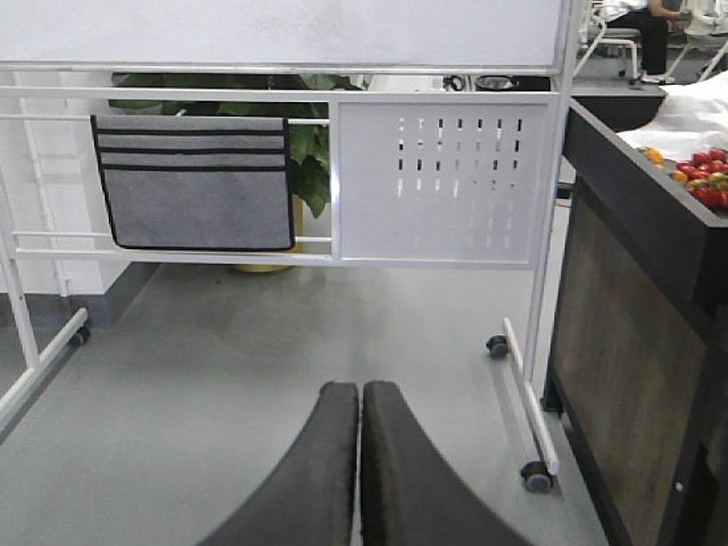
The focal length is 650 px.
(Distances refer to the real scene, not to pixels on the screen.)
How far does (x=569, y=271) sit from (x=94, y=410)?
117.2cm

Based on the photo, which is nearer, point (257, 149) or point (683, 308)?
point (683, 308)

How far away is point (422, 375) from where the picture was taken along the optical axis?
1751 mm

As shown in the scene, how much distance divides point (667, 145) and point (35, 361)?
150.2 centimetres

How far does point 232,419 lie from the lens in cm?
159.2

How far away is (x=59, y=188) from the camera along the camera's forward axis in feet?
5.81

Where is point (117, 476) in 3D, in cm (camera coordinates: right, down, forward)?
(-53.0, 43.8, 141.7)

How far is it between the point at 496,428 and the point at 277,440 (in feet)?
1.68

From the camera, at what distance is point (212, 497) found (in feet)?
4.49

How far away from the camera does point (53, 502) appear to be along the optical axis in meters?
1.35

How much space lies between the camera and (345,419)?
0.10m

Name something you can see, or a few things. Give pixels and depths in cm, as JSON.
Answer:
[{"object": "grey fabric pocket", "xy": [195, 180], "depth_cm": 136.8}, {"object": "wheeled whiteboard stand", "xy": [253, 24], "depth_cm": 123.5}]

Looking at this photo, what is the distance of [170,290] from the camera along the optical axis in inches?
86.15

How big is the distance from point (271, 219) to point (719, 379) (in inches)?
35.46

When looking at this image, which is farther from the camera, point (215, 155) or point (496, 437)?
point (496, 437)

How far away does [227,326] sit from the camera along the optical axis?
6.496 feet

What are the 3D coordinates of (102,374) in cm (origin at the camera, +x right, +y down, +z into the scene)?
(-69.8, 27.2, 175.6)

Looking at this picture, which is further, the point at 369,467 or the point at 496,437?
the point at 496,437
